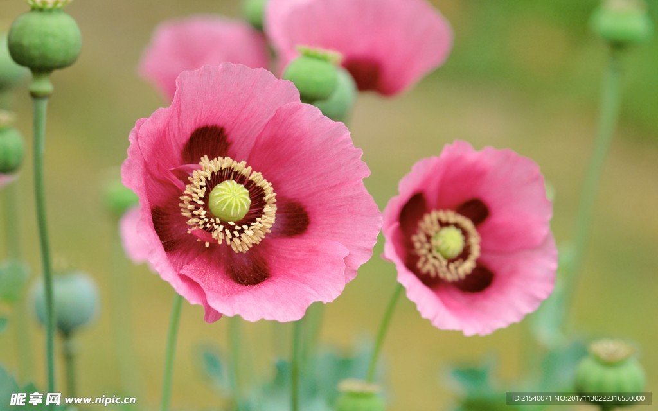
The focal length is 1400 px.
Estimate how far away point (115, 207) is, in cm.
76.4
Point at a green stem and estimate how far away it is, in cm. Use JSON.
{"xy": [44, 239], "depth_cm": 51.9}
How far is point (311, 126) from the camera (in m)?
0.53
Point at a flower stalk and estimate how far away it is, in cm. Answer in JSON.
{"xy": [383, 331], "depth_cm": 57.5}
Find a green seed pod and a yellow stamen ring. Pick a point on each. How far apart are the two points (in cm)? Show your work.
Green seed pod: at (45, 40), depth ≈ 50.8 cm
Yellow stamen ring: at (225, 227), depth ≈ 56.0 cm
Difference in the image plane ≈ 9.2 cm
Depth difference = 56.0 - 50.8 = 5.2 cm
Total distance = √(difference in the image plane² + depth difference²) = √(9.2² + 5.2²) = 10.6 cm
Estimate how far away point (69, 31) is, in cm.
51.2
